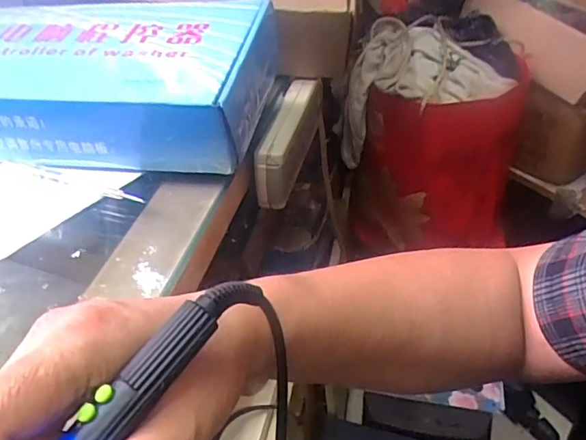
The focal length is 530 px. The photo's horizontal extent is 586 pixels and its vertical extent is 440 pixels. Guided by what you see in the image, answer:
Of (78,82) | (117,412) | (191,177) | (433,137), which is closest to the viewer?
(117,412)

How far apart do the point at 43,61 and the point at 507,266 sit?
42.0 cm

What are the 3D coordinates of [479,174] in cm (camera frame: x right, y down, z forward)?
(29.1, -7.1, 82.9)

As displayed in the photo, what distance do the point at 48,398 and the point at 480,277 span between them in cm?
28.2

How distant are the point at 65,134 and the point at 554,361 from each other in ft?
1.33

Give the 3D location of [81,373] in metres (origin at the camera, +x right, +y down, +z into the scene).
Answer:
(-0.074, 0.054, 0.186)

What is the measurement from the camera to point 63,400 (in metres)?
0.18

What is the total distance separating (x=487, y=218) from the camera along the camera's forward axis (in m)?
0.93

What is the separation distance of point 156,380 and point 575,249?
0.29 metres

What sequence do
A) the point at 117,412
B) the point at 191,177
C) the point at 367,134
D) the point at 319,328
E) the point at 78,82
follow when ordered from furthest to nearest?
the point at 367,134 > the point at 78,82 > the point at 191,177 > the point at 319,328 > the point at 117,412

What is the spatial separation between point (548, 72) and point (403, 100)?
0.881 feet

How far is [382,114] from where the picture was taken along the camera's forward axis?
77.4 cm

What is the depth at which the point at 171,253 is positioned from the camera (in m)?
0.38

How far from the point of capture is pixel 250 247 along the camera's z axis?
74.7 centimetres

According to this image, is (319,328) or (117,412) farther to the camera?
(319,328)

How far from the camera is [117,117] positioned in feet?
1.31

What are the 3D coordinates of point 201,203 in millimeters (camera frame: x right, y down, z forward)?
(-71, -13, 408)

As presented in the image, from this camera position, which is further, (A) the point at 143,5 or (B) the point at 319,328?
(A) the point at 143,5

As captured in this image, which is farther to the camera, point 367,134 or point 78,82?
point 367,134

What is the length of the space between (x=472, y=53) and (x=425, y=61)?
0.248 ft

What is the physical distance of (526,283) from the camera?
1.208 feet

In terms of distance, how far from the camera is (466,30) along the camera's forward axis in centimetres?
86.2

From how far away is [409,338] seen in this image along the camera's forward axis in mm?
326
